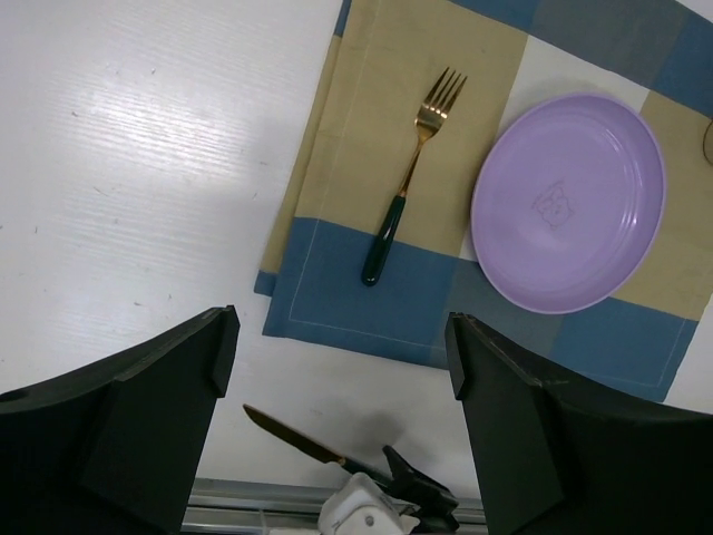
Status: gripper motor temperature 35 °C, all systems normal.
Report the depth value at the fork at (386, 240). 38.4 cm
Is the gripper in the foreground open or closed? The gripper is open, with a wide gap between its two black fingers.
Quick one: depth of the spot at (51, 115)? 31.2 cm
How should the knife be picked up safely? Grasp the knife by its handle and keep the blade pointed away from people.
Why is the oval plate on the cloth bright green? The plate isn't green; it is light purple.
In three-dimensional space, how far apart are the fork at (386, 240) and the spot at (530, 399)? 30.6 cm
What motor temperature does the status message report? The status message reports a gripper motor temperature of 35 °C.
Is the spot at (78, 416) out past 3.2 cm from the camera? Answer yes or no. Yes
